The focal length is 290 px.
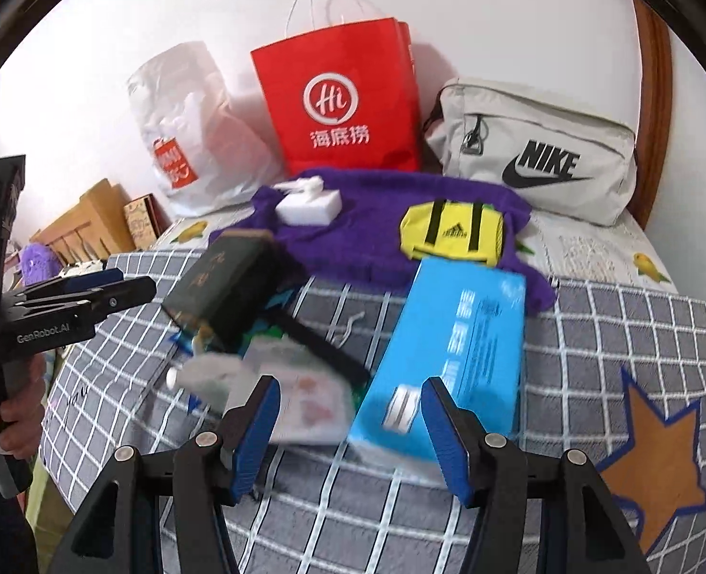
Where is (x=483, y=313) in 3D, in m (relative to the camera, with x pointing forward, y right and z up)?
(0.180, 0.086, -0.017)

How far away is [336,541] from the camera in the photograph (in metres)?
0.138

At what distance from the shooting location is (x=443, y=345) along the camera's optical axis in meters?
0.170

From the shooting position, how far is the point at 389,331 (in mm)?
258

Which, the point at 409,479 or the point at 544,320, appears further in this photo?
the point at 544,320

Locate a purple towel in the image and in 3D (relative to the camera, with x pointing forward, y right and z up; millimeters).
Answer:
(374, 230), at (362, 26, 70)

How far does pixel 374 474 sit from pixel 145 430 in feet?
0.722

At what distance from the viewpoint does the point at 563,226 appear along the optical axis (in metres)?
0.331

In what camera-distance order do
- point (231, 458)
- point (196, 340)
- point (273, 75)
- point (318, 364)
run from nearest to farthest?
point (231, 458) < point (318, 364) < point (196, 340) < point (273, 75)

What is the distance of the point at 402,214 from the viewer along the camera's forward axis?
0.381 meters

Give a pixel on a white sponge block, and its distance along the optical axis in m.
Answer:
(309,207), 0.378 m

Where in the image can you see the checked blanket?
(607,364)

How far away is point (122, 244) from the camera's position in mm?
779

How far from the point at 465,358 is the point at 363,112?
376 mm

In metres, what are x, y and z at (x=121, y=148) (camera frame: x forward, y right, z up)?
(0.621, -0.708, 0.445)

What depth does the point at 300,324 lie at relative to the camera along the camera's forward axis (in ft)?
0.897

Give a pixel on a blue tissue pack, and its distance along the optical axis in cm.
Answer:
(450, 359), 16.1 cm

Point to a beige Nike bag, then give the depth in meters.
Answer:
(536, 159), 0.317 meters

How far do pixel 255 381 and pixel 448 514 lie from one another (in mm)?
161

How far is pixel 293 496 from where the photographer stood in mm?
163

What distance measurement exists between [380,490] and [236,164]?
1.616ft

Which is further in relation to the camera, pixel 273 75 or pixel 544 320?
pixel 273 75

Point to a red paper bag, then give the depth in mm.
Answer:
(340, 97), 370 mm
